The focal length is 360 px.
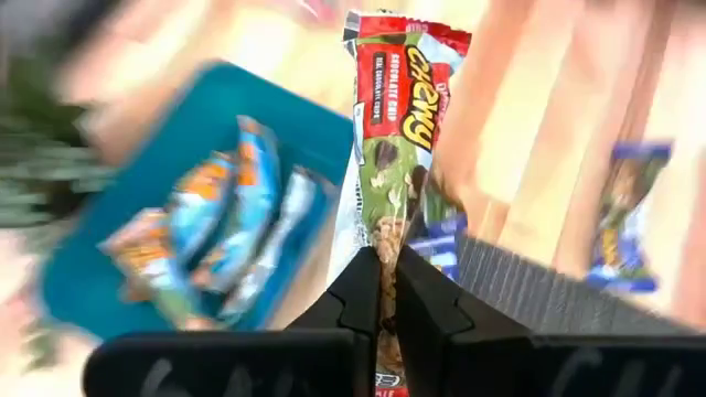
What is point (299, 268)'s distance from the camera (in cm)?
27.0

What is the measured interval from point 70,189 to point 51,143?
0.032 metres

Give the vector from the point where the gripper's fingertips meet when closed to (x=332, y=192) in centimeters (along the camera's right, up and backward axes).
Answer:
(-2.8, 2.6, -16.6)

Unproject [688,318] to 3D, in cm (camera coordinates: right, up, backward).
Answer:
(25.1, -8.7, -26.6)

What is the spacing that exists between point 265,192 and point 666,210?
0.325m

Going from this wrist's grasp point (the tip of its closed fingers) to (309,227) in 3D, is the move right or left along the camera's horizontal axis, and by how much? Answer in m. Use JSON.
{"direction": "left", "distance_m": 0.043}

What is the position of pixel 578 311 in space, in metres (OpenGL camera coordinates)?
(0.167, -0.082, -0.265)

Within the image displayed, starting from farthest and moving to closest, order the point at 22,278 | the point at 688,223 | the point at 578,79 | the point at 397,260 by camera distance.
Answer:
the point at 578,79
the point at 688,223
the point at 22,278
the point at 397,260

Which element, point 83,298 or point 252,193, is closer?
point 83,298

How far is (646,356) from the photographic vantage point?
35mm

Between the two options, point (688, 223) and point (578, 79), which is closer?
point (688, 223)

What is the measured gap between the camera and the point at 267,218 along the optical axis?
0.257m

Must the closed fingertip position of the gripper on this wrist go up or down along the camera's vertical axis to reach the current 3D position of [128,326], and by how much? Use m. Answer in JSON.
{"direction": "down", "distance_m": 0.055}

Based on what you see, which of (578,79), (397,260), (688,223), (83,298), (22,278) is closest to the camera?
(397,260)

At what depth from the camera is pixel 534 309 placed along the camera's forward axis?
0.869 ft

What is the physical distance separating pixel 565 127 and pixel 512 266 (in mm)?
138

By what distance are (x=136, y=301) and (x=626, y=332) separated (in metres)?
0.343

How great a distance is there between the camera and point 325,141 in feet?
0.874

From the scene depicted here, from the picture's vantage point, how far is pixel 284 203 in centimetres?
26.5

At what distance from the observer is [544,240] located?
281mm

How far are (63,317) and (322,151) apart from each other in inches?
7.47

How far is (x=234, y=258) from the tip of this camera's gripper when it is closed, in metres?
0.161

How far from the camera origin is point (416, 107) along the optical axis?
3.87 inches

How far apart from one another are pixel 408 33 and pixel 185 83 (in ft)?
0.902

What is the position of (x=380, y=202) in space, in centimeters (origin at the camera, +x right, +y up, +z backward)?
(0.7, 0.0, -9.5)

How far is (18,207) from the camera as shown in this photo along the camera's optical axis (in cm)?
21.6

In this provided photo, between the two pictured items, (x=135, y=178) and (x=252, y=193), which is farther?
(x=252, y=193)
